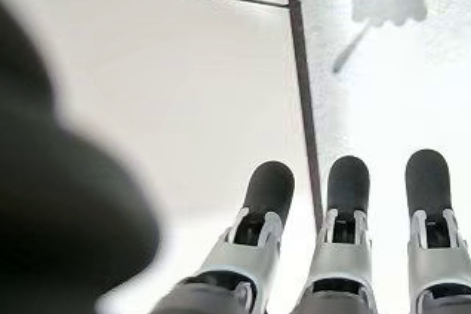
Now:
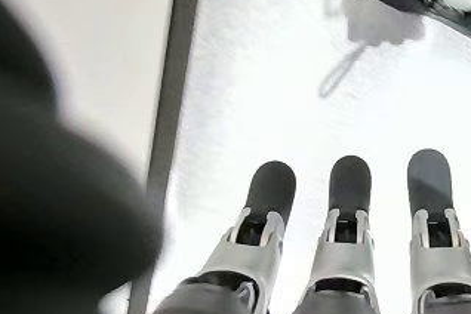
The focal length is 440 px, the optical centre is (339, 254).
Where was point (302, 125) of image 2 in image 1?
[427, 136]
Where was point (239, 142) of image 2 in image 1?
[372, 174]
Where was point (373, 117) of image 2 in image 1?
out of view
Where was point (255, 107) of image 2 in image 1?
[378, 137]
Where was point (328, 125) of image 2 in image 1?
[451, 127]
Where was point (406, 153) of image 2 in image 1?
out of view
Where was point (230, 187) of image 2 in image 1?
[375, 216]
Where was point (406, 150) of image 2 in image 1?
out of view
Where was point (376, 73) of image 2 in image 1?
out of view
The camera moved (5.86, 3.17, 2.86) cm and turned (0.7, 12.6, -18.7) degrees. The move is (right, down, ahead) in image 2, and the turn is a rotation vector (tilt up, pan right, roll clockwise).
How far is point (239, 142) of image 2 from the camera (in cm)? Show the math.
Same point in image 1: (372, 174)
Lens distortion: small
With the camera's turn undone = (372, 174) rotated by (-0.7, -12.6, 18.7) degrees = (300, 178)
Disparity in x = 300 - 239 = 61 px
Pixels from centre = 300 - 339 = -39 px
Depth = (focal length · move right - pixels from centre · move ahead) / disparity = (440 · 5.86 - (-39) · 2.86) / 61 = (2578.4 - (-111.54)) / 61 = 2689.94 / 61 = 44.1 cm
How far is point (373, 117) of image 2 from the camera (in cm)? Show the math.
Same point in image 1: out of view, so can't triangulate
Depth ≈ 41.8 cm
